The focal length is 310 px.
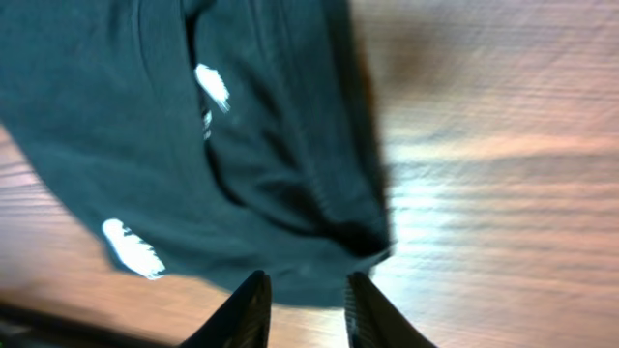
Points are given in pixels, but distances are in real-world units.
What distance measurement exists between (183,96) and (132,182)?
2.74 inches

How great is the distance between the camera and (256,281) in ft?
0.269

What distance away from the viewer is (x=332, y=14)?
12.2 cm

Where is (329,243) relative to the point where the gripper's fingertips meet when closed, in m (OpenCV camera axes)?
(0.012, 0.001, 0.064)

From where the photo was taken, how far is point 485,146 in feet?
0.430

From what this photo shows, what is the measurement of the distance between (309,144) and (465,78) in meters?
0.069

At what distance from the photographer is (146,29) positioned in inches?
5.49

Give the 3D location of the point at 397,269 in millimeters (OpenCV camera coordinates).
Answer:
(49, 53, 171)

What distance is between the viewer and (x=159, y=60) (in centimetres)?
14.3

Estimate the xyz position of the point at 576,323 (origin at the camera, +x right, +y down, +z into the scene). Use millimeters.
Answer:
(137, 76, 157)

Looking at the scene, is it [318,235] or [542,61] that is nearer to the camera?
[542,61]

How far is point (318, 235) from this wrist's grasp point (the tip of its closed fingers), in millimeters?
64

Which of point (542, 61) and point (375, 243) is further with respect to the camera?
point (375, 243)

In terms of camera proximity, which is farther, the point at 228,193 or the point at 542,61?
the point at 228,193

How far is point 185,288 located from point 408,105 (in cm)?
19.8

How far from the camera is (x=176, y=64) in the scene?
0.142 m

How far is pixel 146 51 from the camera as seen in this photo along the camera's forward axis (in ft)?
0.470

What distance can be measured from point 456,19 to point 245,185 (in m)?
0.116

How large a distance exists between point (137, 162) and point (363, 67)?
0.133 m

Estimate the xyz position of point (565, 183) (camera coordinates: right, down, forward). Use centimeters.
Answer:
(10.8, 0.4, 12.9)

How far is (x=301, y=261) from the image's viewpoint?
169 mm

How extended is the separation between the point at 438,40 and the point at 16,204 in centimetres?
30.3

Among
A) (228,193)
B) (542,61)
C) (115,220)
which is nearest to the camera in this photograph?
(542,61)

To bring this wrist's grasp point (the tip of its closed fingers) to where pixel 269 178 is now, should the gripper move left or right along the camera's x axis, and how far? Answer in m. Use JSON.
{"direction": "left", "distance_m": 0.018}

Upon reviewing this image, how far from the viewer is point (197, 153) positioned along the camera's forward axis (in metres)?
0.160

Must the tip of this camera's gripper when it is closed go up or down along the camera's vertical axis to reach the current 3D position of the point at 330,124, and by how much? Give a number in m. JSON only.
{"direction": "up", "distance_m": 0.056}

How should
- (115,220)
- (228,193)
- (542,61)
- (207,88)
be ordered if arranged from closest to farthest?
(542,61) → (207,88) → (228,193) → (115,220)
